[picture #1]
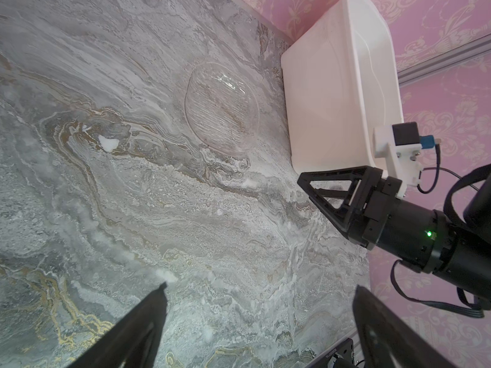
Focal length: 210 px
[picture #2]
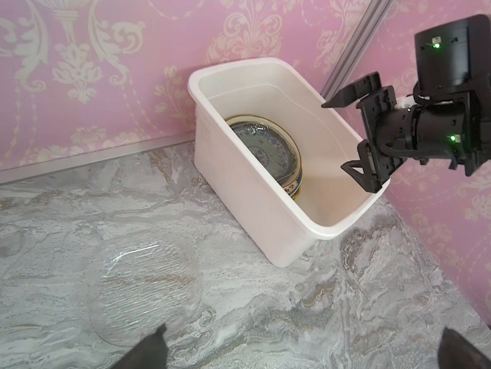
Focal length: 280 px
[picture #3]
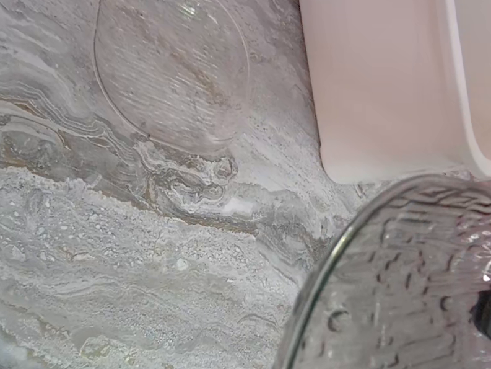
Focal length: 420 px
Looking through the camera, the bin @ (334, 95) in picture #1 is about 362 mm away.
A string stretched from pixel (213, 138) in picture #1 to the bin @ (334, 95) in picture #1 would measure 231 mm.
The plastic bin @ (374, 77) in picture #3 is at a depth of 417 mm.
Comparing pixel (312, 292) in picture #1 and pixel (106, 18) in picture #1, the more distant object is pixel (312, 292) in picture #1.
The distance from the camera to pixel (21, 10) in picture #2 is 376 mm.
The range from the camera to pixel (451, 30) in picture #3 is 343 mm.
